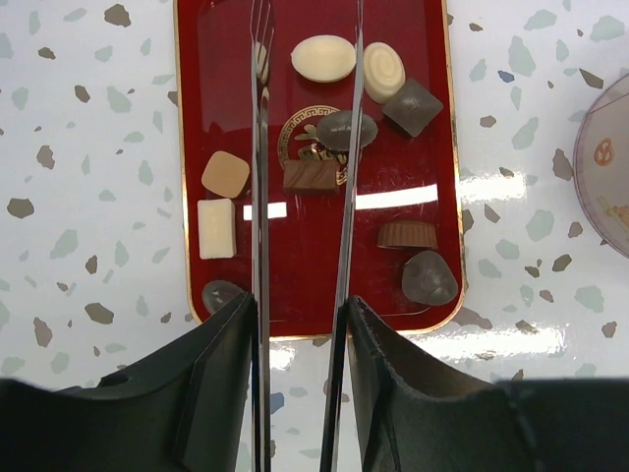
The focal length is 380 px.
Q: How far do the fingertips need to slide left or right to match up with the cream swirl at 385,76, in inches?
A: right 1.9 inches
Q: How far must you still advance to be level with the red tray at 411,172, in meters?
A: about 0.115 meters
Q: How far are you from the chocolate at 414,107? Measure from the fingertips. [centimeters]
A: about 14.5 centimeters
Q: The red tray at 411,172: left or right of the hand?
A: right
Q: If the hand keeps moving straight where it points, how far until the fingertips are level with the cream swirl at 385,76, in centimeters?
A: about 14.8 centimeters
